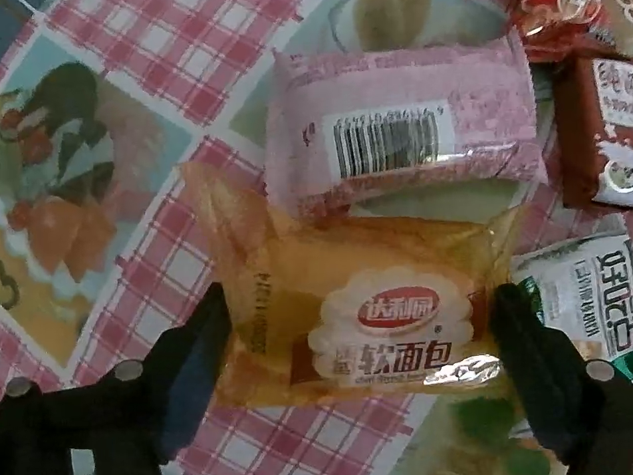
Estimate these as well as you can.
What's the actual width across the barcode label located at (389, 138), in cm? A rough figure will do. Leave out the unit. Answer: 2
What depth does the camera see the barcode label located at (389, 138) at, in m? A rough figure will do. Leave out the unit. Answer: 0.12
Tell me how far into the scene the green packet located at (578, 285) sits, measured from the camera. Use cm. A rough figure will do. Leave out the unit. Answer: 13
